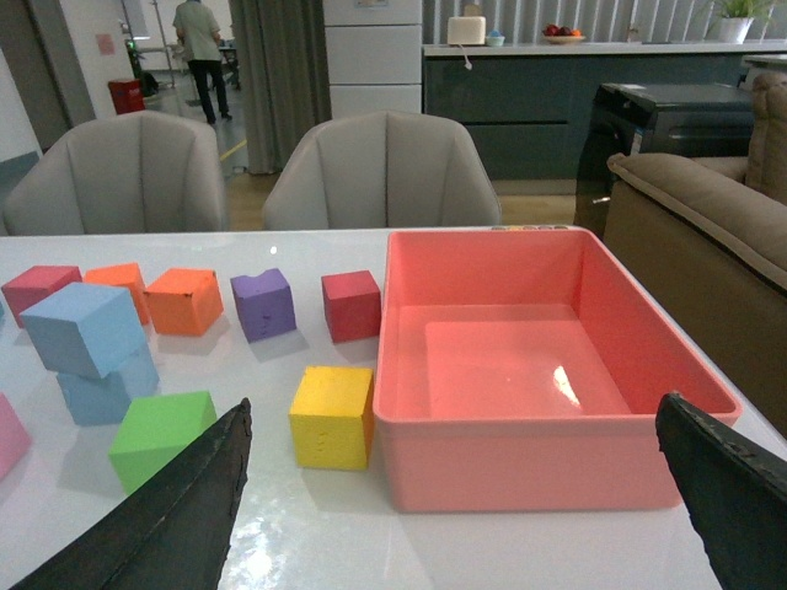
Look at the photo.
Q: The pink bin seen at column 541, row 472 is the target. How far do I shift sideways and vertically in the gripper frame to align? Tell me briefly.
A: It's 0.096 meters to the right and 0.208 meters down.
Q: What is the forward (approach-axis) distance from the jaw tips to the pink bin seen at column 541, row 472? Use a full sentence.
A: The forward distance from the fingertips along the approach axis to the pink bin seen at column 541, row 472 is 0.162 meters.
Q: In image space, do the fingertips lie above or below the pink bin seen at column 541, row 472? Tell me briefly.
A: The fingertips appear above the pink bin seen at column 541, row 472 in the photo.
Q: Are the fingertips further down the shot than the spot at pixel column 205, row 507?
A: No.
